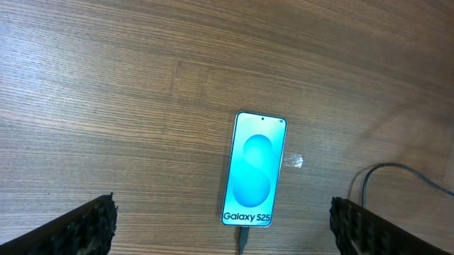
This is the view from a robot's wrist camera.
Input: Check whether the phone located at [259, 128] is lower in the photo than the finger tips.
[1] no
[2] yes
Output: 1
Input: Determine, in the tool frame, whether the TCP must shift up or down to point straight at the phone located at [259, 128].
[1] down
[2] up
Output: 1
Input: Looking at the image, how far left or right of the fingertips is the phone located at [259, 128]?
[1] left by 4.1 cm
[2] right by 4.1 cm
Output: 2
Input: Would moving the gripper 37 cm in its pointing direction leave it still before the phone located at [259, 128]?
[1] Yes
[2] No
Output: 2
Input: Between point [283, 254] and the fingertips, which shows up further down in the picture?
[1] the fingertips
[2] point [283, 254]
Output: 2
